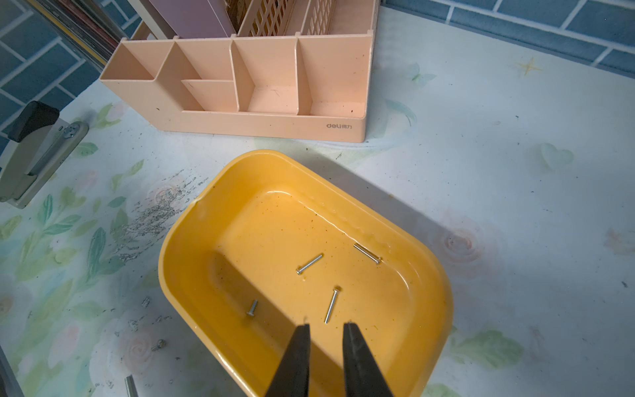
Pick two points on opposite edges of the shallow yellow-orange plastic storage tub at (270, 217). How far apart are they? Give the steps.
Physical size ≈ 24.9 cm
Opposite edges: (180, 217), (427, 379)
Apparent size = sqrt((427 - 180)^2 + (379 - 217)^2) = 295 px
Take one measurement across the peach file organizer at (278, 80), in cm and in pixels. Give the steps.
Physical size ≈ 33.3 cm
Opposite edges: (113, 55), (369, 71)
Apparent size = sqrt((369 - 113)^2 + (71 - 55)^2) = 256 px
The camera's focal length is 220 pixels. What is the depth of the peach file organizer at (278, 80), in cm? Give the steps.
Depth = focal length * physical size / apparent size = 220 * 33.3 / 256 = 28.6 cm
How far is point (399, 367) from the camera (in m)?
0.21
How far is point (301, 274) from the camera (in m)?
0.26
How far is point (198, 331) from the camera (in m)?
0.19
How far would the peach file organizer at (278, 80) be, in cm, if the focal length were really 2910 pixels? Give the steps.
Depth = focal length * physical size / apparent size = 2910 * 33.3 / 256 = 378.5 cm
